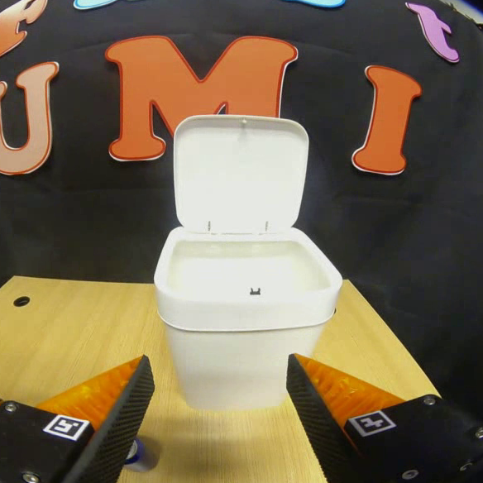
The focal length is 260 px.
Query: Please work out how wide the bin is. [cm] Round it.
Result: 20cm
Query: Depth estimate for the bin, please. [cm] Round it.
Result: 24cm
